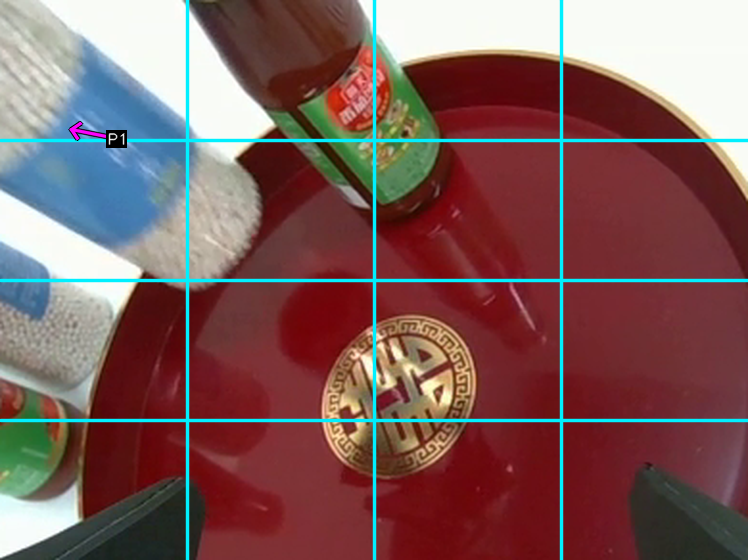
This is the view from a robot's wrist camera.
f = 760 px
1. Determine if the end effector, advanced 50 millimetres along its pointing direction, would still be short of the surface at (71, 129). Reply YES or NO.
YES.
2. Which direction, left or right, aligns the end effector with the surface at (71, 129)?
Left.
